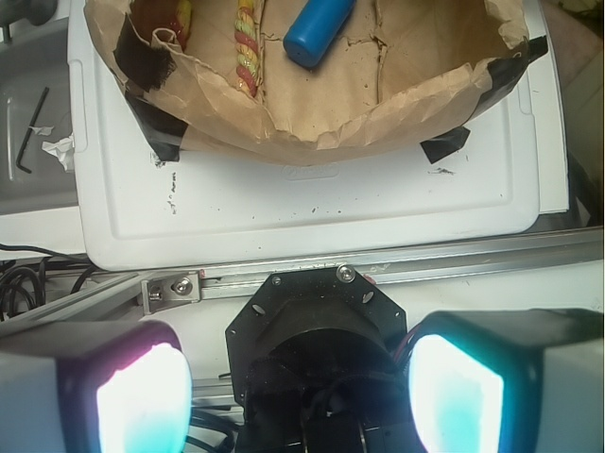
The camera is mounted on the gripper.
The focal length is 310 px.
Is the gap between the camera and the spot at (x=494, y=160) smaller than 50 centimeters? Return a boolean.
true

In this picture, how far from the camera is the tray @ (x=312, y=209)? Answer in a sentence.
The camera's distance to the tray @ (x=312, y=209) comes out to 27.6 centimeters.

What's the range from the camera to the spot at (x=508, y=238)? Answer in a sentence.
The distance between the lens and the spot at (x=508, y=238) is 27.0 centimeters.

How far is the tray @ (x=312, y=209) away from the spot at (x=494, y=160)? Answer in a sentence.
A straight line from the tray @ (x=312, y=209) to the spot at (x=494, y=160) would be 17.0 centimeters long.

In this picture, how far from the camera is the spot at (x=172, y=69)? Tell me briefly.
The spot at (x=172, y=69) is at a depth of 15.6 centimeters.

Not the pixel distance, the real one: how far is the spot at (x=367, y=149) from the spot at (x=569, y=68)? Answer in a sentence.
Going straight from the spot at (x=367, y=149) to the spot at (x=569, y=68) covers 33.9 centimeters.

How far does the camera sit from the spot at (x=367, y=149)? Answer in a sentence.
Measured from the camera, the spot at (x=367, y=149) is 16.7 centimeters away.

